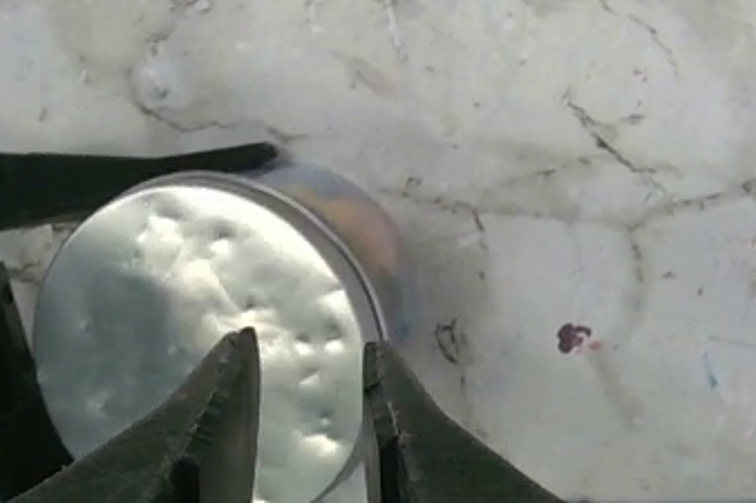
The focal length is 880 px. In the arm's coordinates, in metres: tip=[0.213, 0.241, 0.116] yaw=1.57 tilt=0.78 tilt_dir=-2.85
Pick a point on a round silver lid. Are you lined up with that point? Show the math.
Round silver lid: pixel (184, 262)
Going straight down, the gripper lands at: (370, 312)
Offset right in the picture ≈ -0.040 m
Offset up in the picture ≈ 0.011 m
Picture right, in the arm's axes = (cos(yaw), sin(yaw)) = (cos(1.57), sin(1.57)) = (0.001, 1.000)
Picture up, in the arm's axes = (-sin(yaw), cos(yaw)) = (-1.000, 0.001)
Move = offset right × picture right + offset up × picture up = -0.040 × (0.001, 1.000) + 0.011 × (-1.000, 0.001) = (-0.011, -0.040) m
Goal = tip + move = (0.213, 0.241) + (-0.011, -0.040) = (0.202, 0.201) m
Length of the move = √((-0.011)² + (-0.040)²) = 0.041 m
Lined up (within 0.02 m)? 0.041 ≥ 0.02, so no
